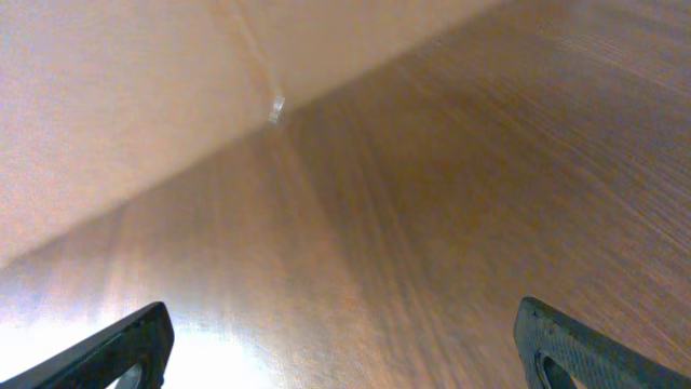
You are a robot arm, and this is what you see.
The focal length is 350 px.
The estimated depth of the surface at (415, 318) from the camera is 22 cm.
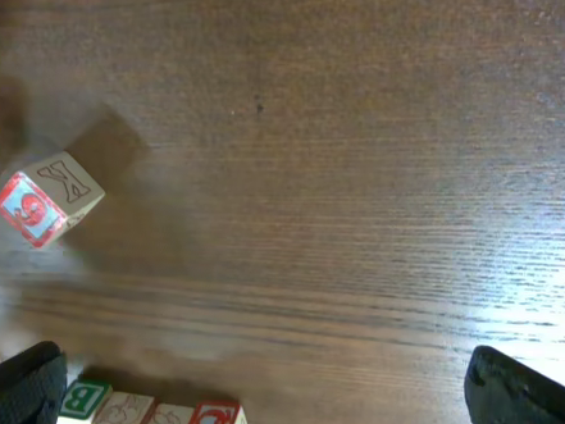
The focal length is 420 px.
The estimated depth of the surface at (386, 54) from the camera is 16 cm.
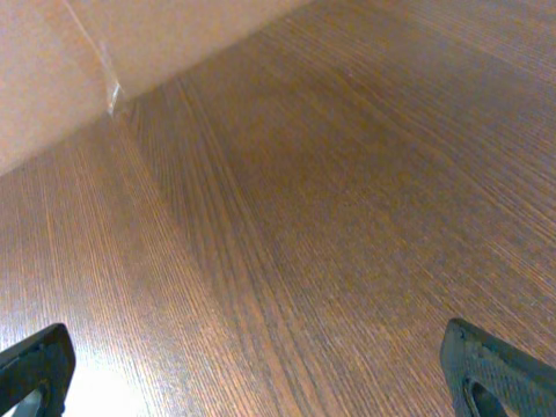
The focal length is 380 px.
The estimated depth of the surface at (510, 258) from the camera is 21 cm.
